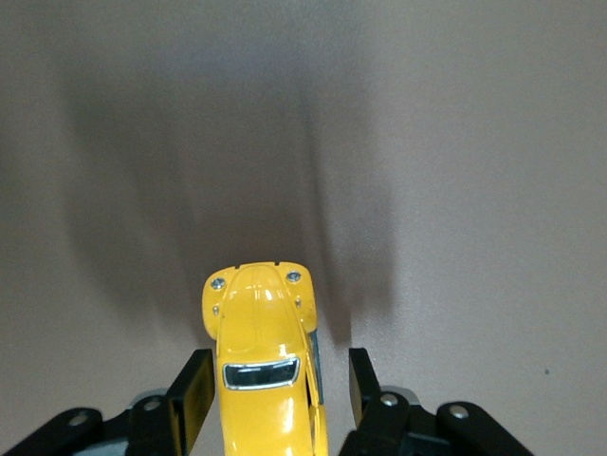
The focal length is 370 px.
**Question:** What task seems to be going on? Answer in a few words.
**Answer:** Picking up or releasing a toy car.

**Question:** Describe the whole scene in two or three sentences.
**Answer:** A shiny yellow toy car sits at the bottom of the view, between two black gripper jaws. The surface behind it is plain grey, with soft, dark shadows stretching away from the car and gripper. Nothing else stands out on the surface.

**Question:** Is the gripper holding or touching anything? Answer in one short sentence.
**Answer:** The open gripper has a yellow toy car between its jaws, but doesn't appear to be gripping it firmly.

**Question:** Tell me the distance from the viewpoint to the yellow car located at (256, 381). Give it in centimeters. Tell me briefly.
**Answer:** 12.7 centimetres, roughly.

